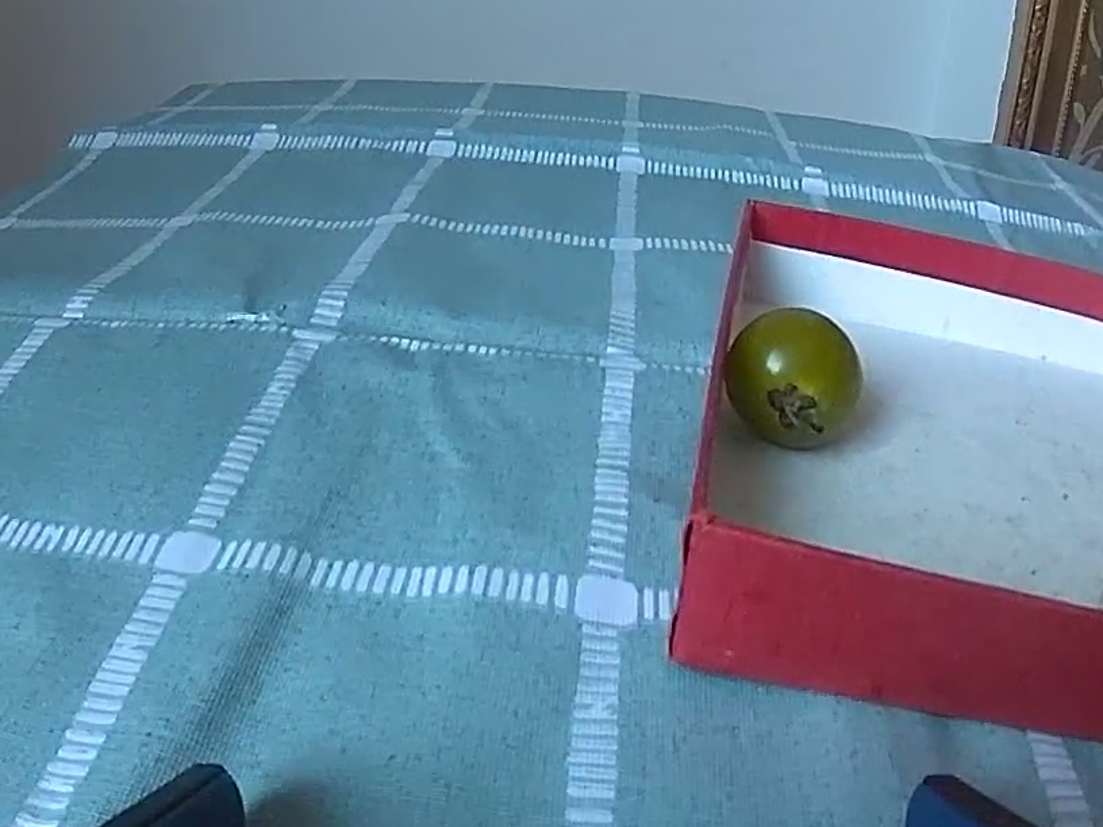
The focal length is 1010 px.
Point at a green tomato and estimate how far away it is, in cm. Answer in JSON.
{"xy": [790, 366], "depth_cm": 23.5}
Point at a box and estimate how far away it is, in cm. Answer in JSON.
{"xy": [1045, 415], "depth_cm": 28.2}
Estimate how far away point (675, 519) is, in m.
0.232
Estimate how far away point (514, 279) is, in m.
0.336
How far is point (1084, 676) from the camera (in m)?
0.167
